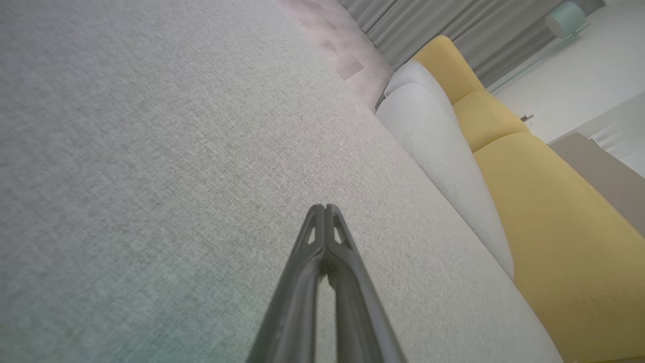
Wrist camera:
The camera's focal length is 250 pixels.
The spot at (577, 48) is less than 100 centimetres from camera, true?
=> No
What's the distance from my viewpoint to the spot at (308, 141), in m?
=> Close to 0.213 metres.
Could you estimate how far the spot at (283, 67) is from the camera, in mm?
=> Looks like 256 millimetres.
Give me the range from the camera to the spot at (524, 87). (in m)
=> The depth is 2.345 metres.
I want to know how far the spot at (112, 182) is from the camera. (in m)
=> The spot at (112, 182) sits about 0.108 metres away.
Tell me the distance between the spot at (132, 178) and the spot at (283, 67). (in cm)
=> Around 19.5 centimetres.
